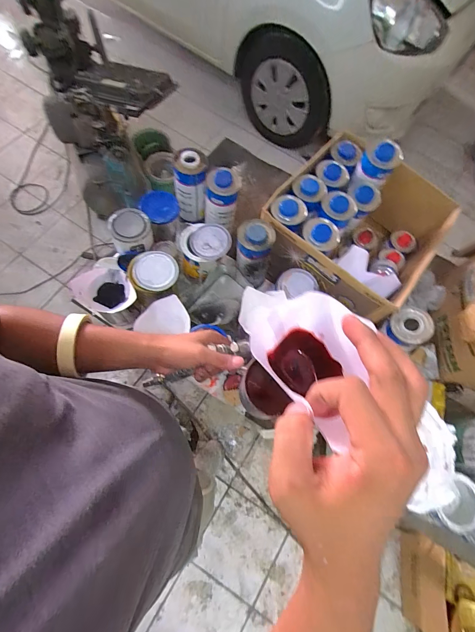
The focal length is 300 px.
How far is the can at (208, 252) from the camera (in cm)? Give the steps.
Edge pixels: (200, 223), (200, 280)
Real size ~ 15.1 cm
Apparent size = 280 - 223 = 57 px
Distance = focal length * real size / apparent size = 300 * 15.1 / 57 = 79.5 cm
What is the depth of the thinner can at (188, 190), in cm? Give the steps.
Edge pixels: (189, 148), (189, 223)
Real size ~ 20.2 cm
Apparent size = 223 - 148 = 75 px
Distance = focal length * real size / apparent size = 300 * 20.2 / 75 = 80.8 cm
